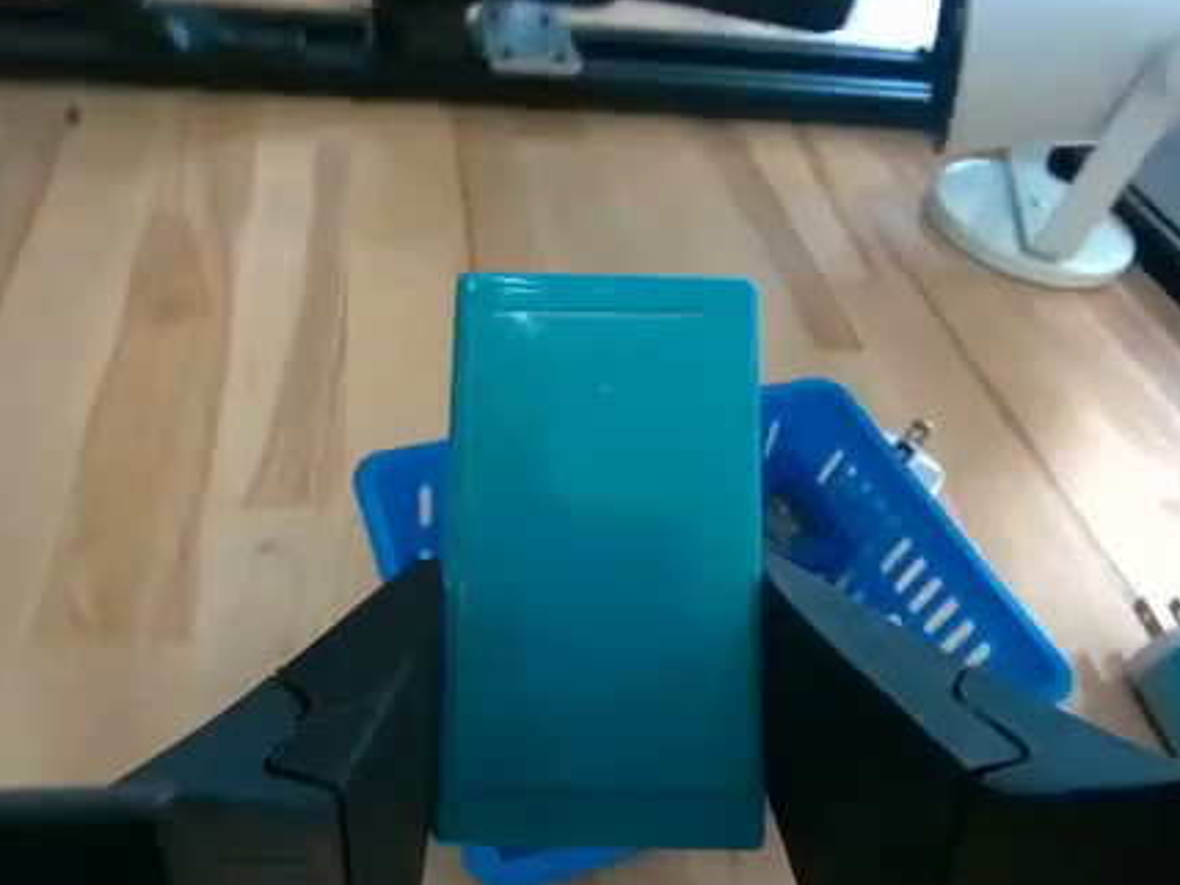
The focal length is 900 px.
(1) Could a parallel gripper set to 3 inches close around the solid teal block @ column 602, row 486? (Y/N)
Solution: Y
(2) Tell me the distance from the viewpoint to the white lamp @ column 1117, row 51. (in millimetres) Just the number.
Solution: 366
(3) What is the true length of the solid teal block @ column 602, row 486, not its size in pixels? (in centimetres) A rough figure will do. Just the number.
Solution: 6
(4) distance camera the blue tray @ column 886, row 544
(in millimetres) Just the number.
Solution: 261
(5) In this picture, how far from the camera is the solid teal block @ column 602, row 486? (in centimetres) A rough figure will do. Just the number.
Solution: 10
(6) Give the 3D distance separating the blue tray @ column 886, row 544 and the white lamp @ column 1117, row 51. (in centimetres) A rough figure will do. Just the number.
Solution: 26
